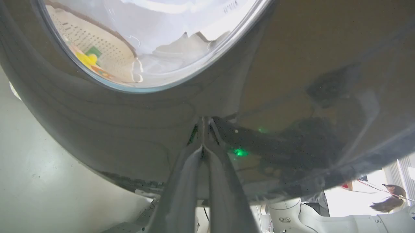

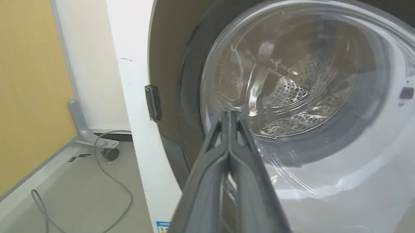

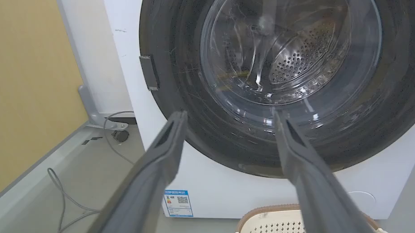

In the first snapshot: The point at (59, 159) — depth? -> It's about 41.2 cm away.
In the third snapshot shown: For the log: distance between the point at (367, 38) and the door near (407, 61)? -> About 7.2 cm apart.
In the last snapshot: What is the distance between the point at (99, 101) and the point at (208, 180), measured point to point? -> approx 81.9 cm
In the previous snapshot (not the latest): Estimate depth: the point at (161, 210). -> About 53.8 cm.
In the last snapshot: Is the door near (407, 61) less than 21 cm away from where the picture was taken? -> no
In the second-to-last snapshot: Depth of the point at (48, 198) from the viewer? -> That's 85.9 cm.
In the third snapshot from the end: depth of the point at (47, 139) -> The depth is 39.6 cm.
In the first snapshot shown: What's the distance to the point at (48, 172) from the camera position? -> It's about 39.0 cm away.
